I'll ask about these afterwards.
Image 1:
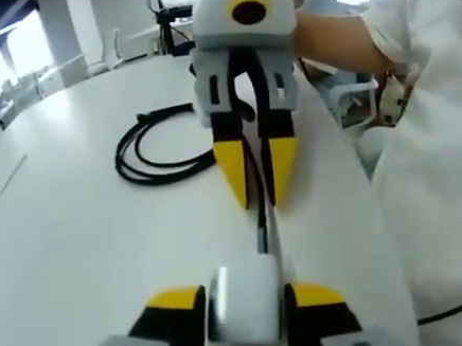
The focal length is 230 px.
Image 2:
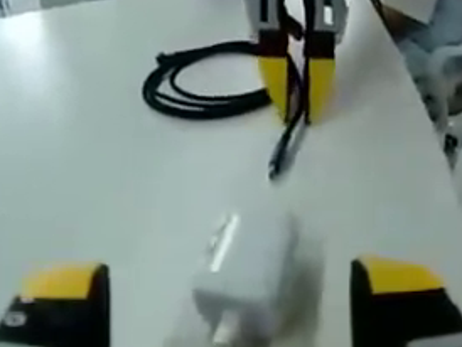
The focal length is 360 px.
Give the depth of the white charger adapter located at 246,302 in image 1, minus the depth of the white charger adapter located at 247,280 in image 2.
-3.5cm
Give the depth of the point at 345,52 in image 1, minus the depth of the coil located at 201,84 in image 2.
-8.5cm
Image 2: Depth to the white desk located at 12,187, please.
about 24.0cm
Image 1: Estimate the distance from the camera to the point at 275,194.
about 16.1cm
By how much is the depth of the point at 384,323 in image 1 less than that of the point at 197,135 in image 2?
17.6cm
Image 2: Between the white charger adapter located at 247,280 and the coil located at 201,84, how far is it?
about 24.0cm
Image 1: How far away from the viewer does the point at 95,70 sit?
about 232.0cm
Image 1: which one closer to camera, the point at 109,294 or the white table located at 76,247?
the point at 109,294
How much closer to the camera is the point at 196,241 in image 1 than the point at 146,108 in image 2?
15.2cm
